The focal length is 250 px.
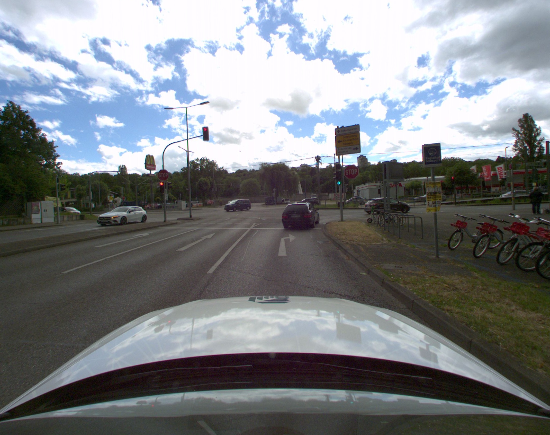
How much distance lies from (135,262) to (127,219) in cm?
1504

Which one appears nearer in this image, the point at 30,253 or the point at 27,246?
the point at 30,253

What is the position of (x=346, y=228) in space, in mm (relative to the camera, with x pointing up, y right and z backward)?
(-528, 3480, -12390)

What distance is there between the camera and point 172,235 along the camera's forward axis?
12.0m

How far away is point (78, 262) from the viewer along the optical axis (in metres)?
6.43

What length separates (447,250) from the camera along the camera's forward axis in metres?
8.03

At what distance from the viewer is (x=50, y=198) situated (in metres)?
24.3

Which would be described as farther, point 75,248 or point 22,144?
point 22,144

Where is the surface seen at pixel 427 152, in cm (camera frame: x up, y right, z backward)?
(174, 410, -679)

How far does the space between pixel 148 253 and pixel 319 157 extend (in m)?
34.4

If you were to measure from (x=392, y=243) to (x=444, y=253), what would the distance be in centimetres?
197

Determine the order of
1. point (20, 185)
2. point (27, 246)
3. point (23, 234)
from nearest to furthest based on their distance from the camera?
point (27, 246), point (23, 234), point (20, 185)

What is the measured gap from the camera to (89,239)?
414 inches

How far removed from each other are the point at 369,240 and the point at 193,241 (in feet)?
22.3

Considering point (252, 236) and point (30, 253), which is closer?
point (30, 253)

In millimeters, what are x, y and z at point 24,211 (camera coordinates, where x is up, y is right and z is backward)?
(521, -20532, -19670)

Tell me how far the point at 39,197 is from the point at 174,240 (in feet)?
62.1

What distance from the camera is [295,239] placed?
1037cm

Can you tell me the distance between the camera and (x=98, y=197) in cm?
7181

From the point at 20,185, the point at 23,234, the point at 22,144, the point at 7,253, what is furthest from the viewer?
the point at 22,144

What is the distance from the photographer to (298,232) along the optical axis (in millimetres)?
12476

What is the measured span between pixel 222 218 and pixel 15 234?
49.7 feet

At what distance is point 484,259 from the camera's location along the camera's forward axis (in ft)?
21.3
